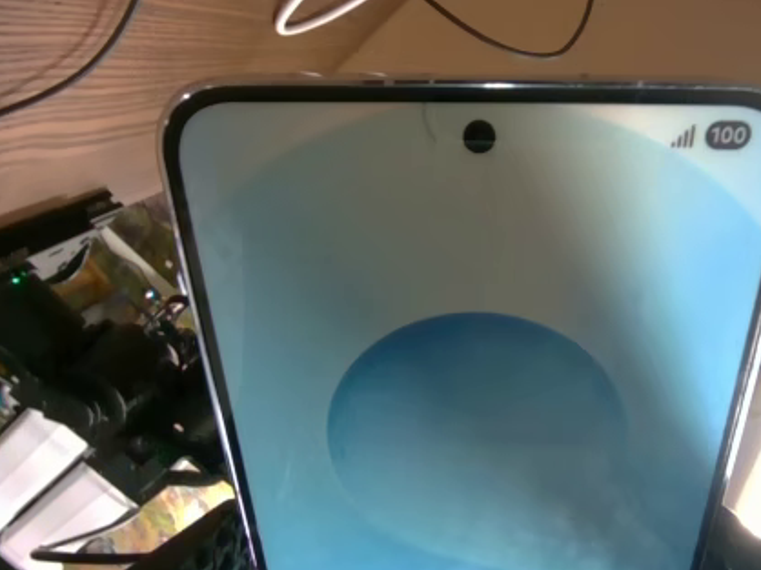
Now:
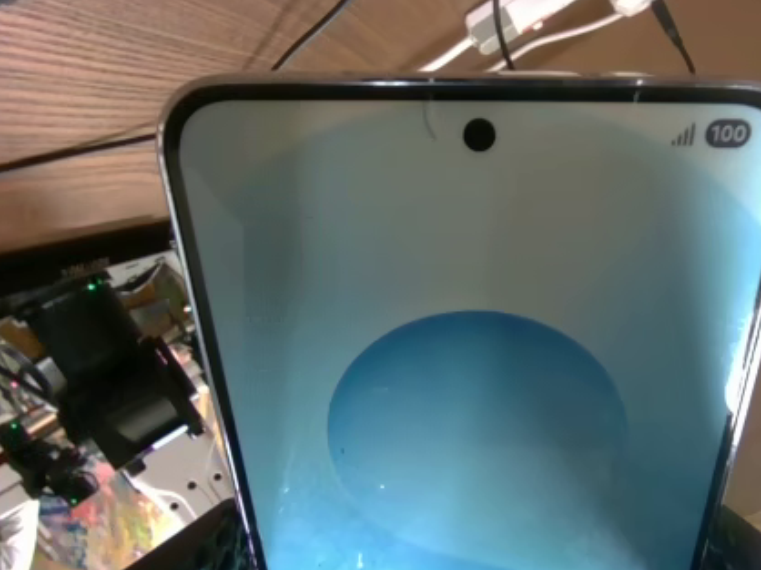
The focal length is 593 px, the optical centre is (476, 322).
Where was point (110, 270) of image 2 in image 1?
[32, 260]
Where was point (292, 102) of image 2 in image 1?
on the gripper
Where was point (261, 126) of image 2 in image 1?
moved
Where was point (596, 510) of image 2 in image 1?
moved
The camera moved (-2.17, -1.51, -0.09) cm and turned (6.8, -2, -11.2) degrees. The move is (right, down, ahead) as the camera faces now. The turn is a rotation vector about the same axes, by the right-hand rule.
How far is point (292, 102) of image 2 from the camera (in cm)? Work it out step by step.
Same point in image 1: it moves with the camera, so can't triangulate
Depth ~ 6.5 cm
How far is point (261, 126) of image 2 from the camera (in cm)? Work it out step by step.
Same point in image 1: it moved, so can't triangulate
Depth ~ 6.6 cm
